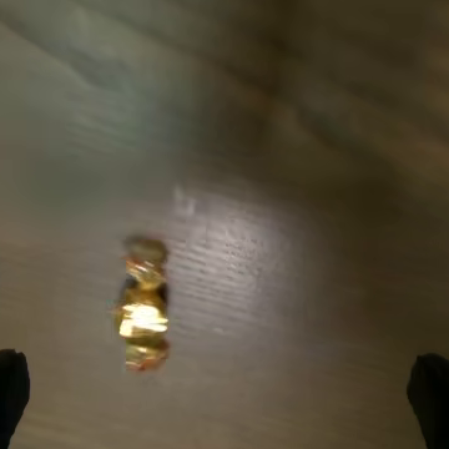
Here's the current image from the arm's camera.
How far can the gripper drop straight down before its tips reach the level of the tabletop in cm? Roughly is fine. The tips are 7 centimetres up.
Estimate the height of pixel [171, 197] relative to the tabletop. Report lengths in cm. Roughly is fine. It's 0 centimetres up.
